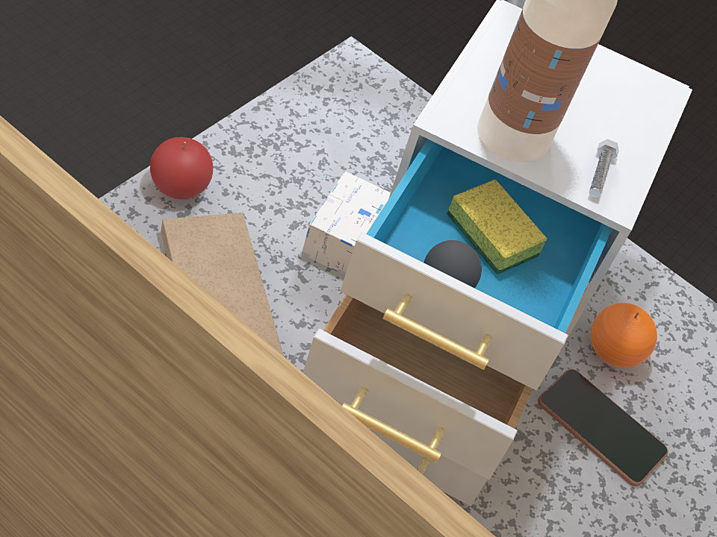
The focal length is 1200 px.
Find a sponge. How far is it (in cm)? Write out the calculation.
Pixel: (496, 226)
Edge pixels: (466, 190), (526, 261)
Apparent size = sqrt((526 - 466)^2 + (261 - 190)^2) = 93 px
True size: about 9.5 cm
Distance = focal length * true size / apparent size = 1200 * 9.5 / 93 = 122.6 cm
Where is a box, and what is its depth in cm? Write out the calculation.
Pixel: (343, 221)
Edge pixels: (319, 262), (366, 181)
Apparent size = sqrt((366 - 319)^2 + (262 - 181)^2) = 94 px
True size: about 11.4 cm
Distance = focal length * true size / apparent size = 1200 * 11.4 / 94 = 145.5 cm
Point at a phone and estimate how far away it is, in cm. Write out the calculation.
Pixel: (603, 426)
Edge pixels: (553, 383), (652, 469)
Apparent size = sqrt((652 - 553)^2 + (469 - 383)^2) = 131 px
True size: about 14.4 cm
Distance = focal length * true size / apparent size = 1200 * 14.4 / 131 = 131.9 cm
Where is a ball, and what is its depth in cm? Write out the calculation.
Pixel: (455, 261)
Edge pixels: (433, 247), (481, 271)
Apparent size = sqrt((481 - 433)^2 + (271 - 247)^2) = 54 px
True size: about 5.0 cm
Distance = focal length * true size / apparent size = 1200 * 5.0 / 54 = 111.1 cm
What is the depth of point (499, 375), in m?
1.241
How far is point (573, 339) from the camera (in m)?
1.425
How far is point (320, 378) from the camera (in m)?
1.169
